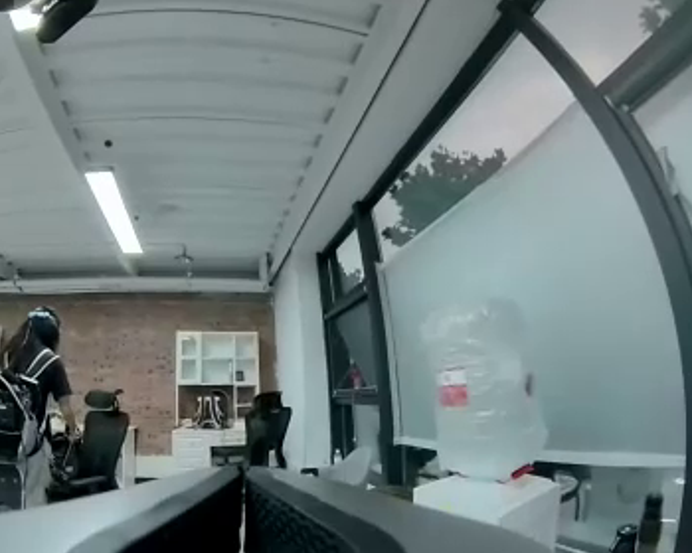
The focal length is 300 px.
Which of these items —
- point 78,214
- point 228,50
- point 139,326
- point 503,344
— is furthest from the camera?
point 139,326

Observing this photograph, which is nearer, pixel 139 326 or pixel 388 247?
pixel 388 247

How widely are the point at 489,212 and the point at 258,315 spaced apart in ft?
10.493

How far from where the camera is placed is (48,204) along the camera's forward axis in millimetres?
1838

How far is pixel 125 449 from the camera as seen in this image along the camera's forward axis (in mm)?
2219

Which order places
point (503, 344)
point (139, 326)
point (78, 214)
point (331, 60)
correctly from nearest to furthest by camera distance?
point (503, 344) < point (331, 60) < point (78, 214) < point (139, 326)

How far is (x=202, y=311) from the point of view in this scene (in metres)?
3.591

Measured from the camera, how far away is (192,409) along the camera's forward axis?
9.590ft

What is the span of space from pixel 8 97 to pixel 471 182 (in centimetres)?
277.2

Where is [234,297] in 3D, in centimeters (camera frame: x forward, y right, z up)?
(387.1, -151.7, -26.5)

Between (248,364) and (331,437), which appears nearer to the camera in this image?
(331,437)

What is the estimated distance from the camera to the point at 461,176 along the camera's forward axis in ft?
5.453

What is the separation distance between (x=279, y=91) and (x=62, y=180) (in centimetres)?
191.0

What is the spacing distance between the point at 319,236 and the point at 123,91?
2.089 meters

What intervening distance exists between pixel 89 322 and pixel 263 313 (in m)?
2.409

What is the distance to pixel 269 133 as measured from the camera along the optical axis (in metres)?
2.050

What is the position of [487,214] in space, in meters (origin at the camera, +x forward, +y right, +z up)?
(1.486, 0.695, 0.307)

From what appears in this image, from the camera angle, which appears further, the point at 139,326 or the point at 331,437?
the point at 139,326

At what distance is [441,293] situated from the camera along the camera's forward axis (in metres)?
1.742

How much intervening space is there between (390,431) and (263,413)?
1038 mm

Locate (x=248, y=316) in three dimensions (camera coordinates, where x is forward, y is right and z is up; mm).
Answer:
(3841, -1308, -538)

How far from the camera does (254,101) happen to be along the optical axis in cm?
176.7

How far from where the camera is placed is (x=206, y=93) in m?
1.602
